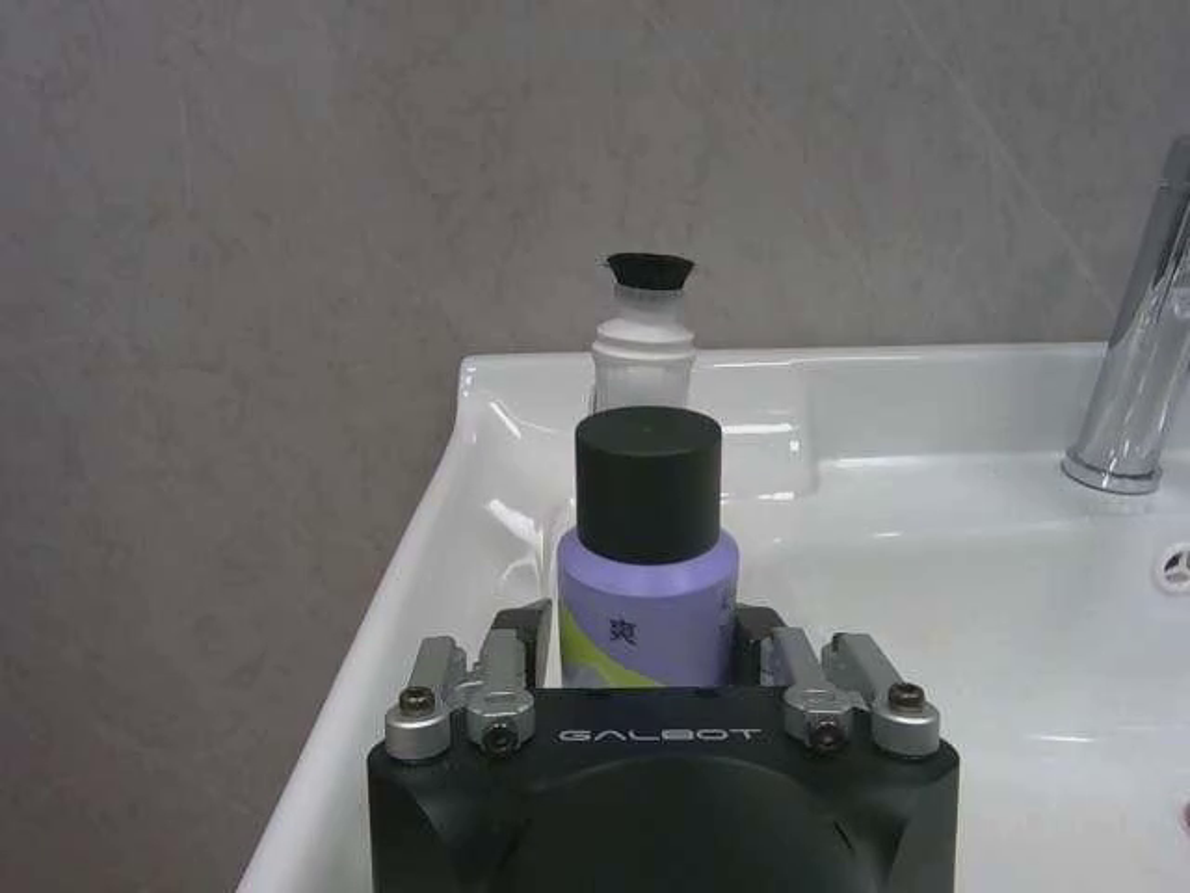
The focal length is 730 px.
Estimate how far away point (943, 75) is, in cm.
42.2
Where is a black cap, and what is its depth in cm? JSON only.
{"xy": [646, 460], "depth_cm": 16.1}
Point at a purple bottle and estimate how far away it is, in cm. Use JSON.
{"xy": [646, 562], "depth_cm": 16.7}
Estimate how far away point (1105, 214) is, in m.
0.454
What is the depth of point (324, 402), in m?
0.479
